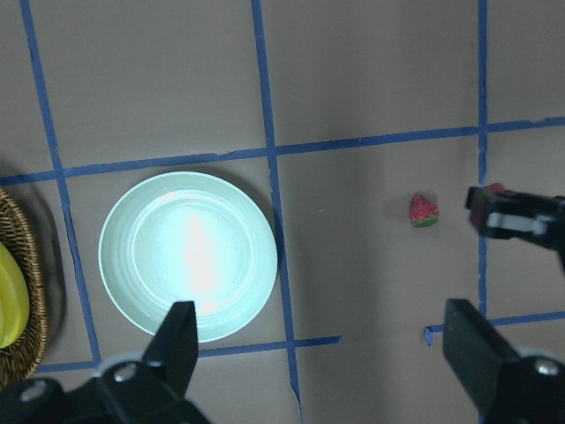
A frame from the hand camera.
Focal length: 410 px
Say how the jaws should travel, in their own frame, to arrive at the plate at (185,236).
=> Left: 13.6 centimeters; down: 5.4 centimeters; forward: 30.3 centimeters.
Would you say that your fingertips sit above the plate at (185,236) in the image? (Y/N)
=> N.
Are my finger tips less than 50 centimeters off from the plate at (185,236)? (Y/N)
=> Y.
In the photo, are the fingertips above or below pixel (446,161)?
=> Below.
